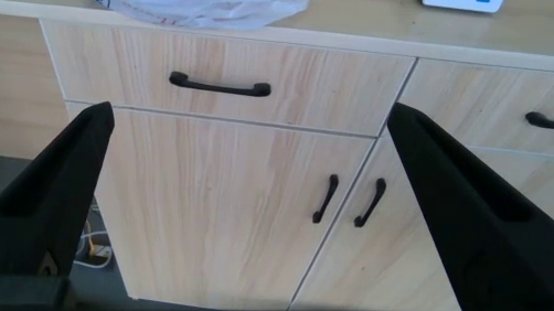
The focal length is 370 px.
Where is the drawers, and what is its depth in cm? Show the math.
Position in the image: (217, 54)
Edge pixels: (52, 59), (396, 97)
Apparent size = sqrt((396 - 52)**2 + (97 - 59)**2) = 346 px
Actual size ~ 44.7 cm
Depth = focal length * actual size / apparent size = 370 * 44.7 / 346 = 47.8 cm
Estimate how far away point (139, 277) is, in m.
0.950
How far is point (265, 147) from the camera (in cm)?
54.9
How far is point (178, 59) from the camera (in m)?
0.458
